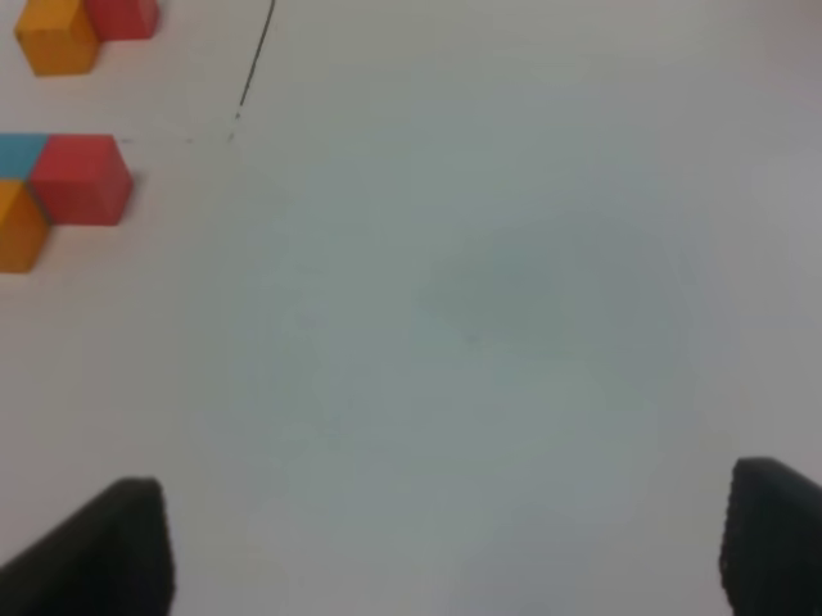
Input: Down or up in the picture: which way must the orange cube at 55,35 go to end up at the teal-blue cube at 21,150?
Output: Down.
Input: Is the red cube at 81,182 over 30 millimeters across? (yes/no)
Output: Yes.
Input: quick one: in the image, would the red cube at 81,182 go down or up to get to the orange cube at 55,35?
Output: Up.
